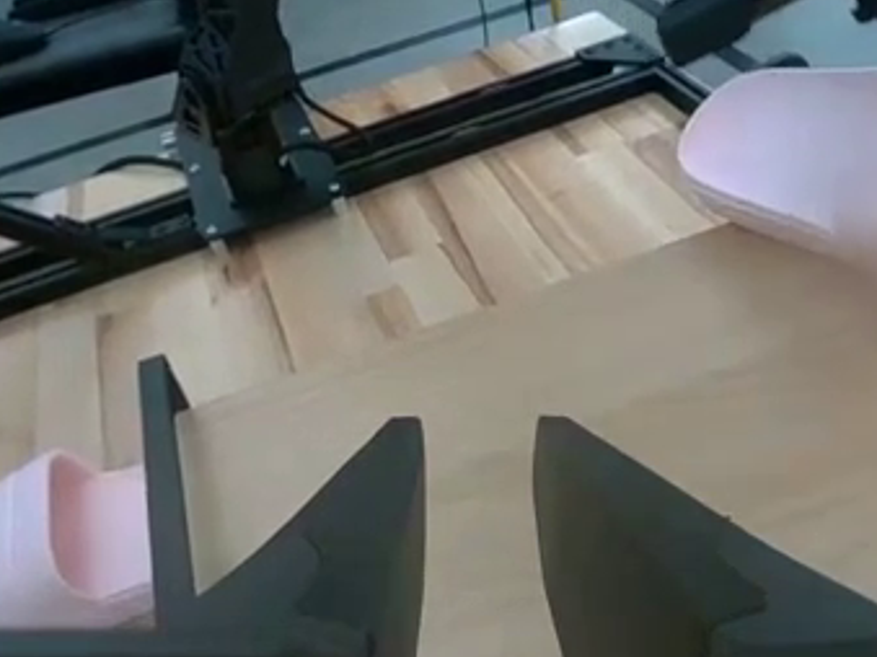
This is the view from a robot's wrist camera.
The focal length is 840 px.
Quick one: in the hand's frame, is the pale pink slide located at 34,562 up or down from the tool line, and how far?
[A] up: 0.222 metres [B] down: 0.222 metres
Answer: [B] down: 0.222 metres
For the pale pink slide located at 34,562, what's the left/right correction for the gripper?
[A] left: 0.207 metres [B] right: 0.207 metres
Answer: [A] left: 0.207 metres
